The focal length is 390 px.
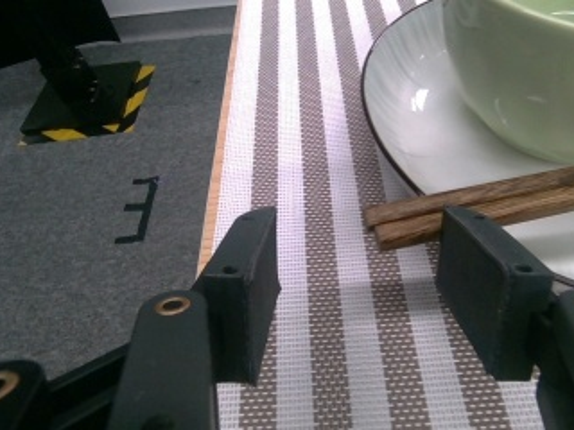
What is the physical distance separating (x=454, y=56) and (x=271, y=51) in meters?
0.13

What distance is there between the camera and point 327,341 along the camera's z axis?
0.13 metres

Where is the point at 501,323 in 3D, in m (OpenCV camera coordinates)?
(0.039, 0.020, 0.067)

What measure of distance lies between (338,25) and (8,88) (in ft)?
5.13

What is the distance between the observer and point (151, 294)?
0.86 meters

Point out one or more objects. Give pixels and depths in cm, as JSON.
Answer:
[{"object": "chopsticks", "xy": [531, 183], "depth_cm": 9.7}]

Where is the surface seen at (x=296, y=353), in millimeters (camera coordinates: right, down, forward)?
(3, 45, 127)

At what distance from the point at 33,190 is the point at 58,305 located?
38.8 centimetres

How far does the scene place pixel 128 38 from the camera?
60.31 inches

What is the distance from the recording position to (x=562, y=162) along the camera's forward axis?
13.9 centimetres

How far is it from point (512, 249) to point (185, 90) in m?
1.32

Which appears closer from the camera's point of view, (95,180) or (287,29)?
(287,29)

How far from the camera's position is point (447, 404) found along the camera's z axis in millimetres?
112

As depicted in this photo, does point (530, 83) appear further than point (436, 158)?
No

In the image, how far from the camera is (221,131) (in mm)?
197

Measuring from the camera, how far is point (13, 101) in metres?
1.37

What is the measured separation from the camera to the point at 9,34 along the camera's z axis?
127.9cm

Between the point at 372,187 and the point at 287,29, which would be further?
the point at 287,29
